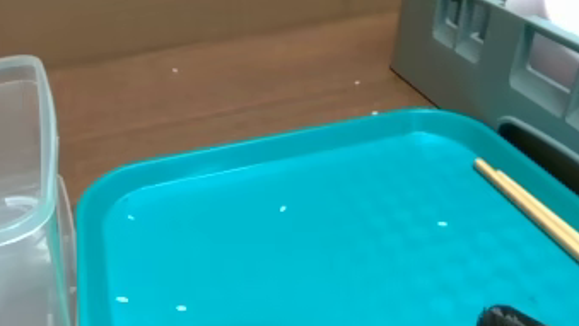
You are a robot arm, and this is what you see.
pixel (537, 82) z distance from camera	0.40 m
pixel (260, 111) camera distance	0.49 m
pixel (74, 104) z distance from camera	0.51 m
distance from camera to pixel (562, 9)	0.39 m
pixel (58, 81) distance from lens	0.55 m
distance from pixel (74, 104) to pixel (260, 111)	0.18 m
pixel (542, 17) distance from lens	0.40 m
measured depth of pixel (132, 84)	0.54 m
